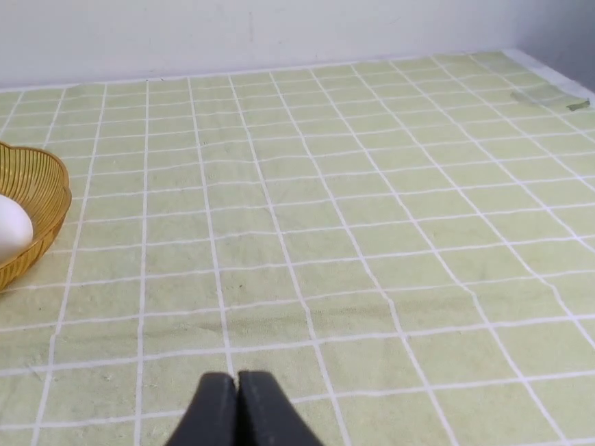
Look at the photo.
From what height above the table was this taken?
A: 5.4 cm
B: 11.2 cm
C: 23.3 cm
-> C
